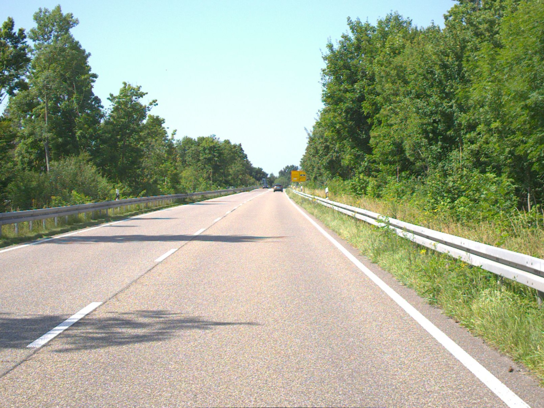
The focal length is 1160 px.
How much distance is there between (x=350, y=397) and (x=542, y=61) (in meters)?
23.7

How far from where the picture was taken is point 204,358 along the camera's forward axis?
10062mm

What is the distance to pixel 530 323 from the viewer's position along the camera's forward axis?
10050 millimetres

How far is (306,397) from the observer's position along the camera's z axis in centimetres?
828

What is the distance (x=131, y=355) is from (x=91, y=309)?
3688 millimetres

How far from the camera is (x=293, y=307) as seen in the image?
14.1 m

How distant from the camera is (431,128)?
1779 inches

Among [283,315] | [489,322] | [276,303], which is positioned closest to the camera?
[489,322]

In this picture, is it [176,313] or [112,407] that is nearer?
[112,407]

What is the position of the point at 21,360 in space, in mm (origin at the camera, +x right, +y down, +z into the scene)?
(-2141, 1333, 9983)

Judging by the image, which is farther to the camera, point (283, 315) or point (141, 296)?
point (141, 296)

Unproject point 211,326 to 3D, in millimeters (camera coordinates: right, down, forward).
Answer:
(-635, 1277, 12267)

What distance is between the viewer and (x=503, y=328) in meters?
10.5

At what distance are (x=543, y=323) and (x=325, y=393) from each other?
322 cm

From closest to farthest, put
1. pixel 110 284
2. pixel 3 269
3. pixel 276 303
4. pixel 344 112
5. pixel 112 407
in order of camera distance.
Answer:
1. pixel 112 407
2. pixel 276 303
3. pixel 110 284
4. pixel 3 269
5. pixel 344 112

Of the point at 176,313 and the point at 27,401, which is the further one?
the point at 176,313

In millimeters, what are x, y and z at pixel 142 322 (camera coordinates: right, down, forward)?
(-1405, 1271, 12635)

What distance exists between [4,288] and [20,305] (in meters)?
2.21

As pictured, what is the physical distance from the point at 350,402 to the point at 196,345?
3.22 meters

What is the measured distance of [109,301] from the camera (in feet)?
48.2

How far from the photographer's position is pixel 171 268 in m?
20.6

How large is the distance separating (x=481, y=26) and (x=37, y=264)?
33980mm

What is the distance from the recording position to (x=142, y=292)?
1607cm
